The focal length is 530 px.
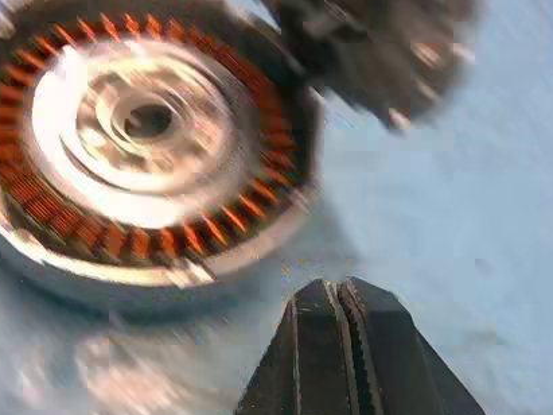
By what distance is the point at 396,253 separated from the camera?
0.170 metres

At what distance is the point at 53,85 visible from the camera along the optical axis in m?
0.142

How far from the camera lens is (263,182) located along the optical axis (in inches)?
5.62

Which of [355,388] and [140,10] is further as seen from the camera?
[140,10]

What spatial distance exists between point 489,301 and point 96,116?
130mm

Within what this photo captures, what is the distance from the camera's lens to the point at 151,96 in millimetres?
148

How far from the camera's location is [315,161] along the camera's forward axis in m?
0.145

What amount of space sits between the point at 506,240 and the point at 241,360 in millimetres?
102

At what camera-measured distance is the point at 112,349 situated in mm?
136

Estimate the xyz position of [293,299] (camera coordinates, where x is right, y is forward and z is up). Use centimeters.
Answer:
(0.3, 8.7, -1.5)

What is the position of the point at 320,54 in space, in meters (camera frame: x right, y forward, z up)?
(0.012, 0.145, 0.041)

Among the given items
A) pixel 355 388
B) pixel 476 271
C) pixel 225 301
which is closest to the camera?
pixel 355 388

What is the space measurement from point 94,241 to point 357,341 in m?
0.076

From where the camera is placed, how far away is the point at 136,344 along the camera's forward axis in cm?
13.8

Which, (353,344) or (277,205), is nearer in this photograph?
(353,344)

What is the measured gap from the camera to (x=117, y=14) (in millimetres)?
155

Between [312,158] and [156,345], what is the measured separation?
0.065 metres

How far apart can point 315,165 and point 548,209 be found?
0.340 feet

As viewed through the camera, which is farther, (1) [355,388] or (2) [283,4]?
(2) [283,4]

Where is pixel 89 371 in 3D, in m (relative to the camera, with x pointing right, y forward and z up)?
(-0.047, 0.132, -0.041)

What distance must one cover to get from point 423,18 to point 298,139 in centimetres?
5.5

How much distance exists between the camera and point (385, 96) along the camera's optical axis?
0.431ft

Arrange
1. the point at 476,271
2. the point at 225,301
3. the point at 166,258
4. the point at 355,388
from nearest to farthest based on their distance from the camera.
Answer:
the point at 355,388, the point at 166,258, the point at 225,301, the point at 476,271
